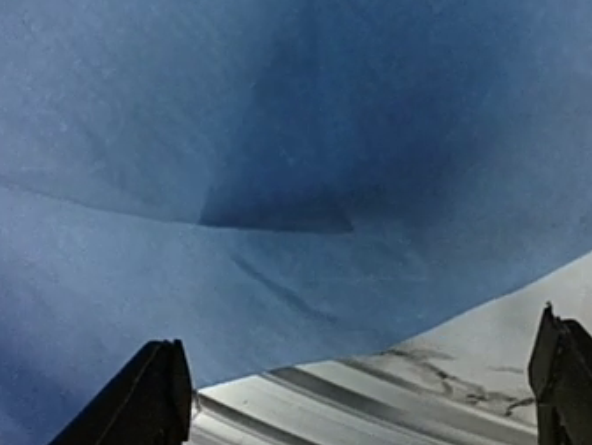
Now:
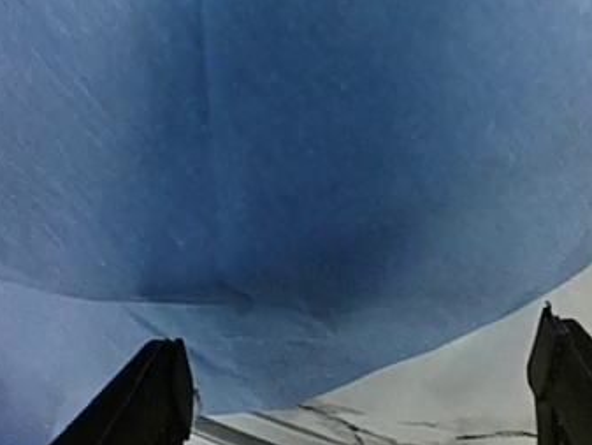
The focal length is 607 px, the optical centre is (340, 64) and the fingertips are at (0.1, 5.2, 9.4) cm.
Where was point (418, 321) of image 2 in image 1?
[508, 255]
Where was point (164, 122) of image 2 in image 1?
[276, 49]
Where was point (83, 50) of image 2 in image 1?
out of view
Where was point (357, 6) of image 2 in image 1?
out of view
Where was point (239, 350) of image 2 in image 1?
[335, 290]
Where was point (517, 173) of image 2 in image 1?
out of view
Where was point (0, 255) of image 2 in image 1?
[119, 182]
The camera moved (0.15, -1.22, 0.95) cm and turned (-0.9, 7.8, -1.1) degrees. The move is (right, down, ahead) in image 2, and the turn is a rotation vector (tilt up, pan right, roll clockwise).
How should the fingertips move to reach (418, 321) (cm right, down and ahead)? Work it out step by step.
In image 1: (508, 255)
Lens distortion: too large to triangulate
Estimated depth ≈ 10.7 cm
Right of the camera ≈ 1.5 cm
Down from the camera ≈ 4.8 cm
From the fingertips = (right, down, depth) - fingertips = (1.5, 4.8, 10.7) - (0.1, 5.2, 9.4) = (1.4, -0.4, 1.3) cm
Would the fingertips close on that exact spot? maybe
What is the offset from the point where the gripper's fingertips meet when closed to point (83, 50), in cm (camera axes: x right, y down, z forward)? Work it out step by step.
In image 1: out of view, so can't triangulate
Estimated depth ≈ 9.3 cm
Right of the camera ≈ -4.2 cm
Down from the camera ≈ -0.2 cm
From the fingertips = (right, down, depth) - fingertips = (-4.2, -0.2, 9.3) - (0.1, 5.2, 9.4) = (-4.3, -5.4, -0.1) cm
Would the fingertips close on that exact spot? no
